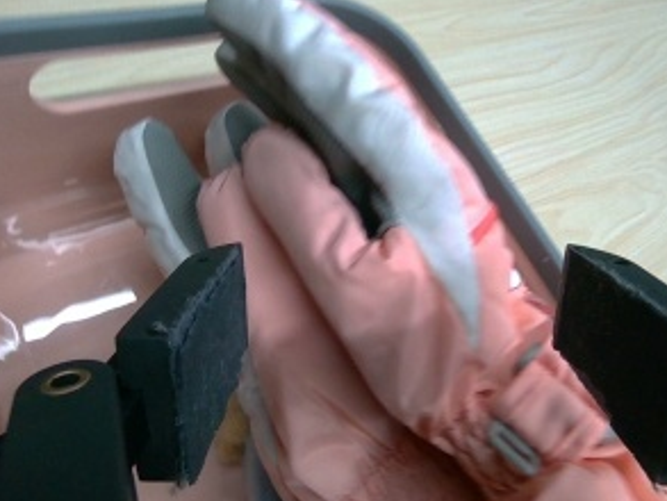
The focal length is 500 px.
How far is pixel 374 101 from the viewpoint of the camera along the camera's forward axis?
0.117 metres

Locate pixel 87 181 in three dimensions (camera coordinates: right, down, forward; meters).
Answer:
(-0.107, -0.030, 0.220)

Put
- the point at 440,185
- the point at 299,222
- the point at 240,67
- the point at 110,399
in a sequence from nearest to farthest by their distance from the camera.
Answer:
1. the point at 110,399
2. the point at 440,185
3. the point at 299,222
4. the point at 240,67

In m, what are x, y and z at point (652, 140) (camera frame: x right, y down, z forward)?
(0.270, -0.094, 0.401)

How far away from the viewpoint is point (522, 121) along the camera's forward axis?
35.3cm

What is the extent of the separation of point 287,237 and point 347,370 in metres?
0.044

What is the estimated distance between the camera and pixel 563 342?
9.8 cm

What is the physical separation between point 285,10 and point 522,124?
26.9cm

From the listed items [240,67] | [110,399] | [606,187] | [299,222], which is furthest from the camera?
[606,187]

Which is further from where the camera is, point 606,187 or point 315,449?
point 606,187

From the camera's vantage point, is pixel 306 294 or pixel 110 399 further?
pixel 306 294

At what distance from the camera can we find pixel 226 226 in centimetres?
15.7

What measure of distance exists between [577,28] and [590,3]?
0.056 meters

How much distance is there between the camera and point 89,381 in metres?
0.065

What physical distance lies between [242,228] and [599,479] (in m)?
0.117

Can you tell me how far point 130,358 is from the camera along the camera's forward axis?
6.8 centimetres

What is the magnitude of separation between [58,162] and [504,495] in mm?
200

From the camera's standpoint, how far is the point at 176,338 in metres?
0.069

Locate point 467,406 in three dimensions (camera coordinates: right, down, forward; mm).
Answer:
(37, 43, 135)

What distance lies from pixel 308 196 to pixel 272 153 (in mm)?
18

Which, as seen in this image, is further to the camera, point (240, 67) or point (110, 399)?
point (240, 67)

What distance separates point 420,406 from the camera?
133mm

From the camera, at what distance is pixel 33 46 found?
0.520 feet
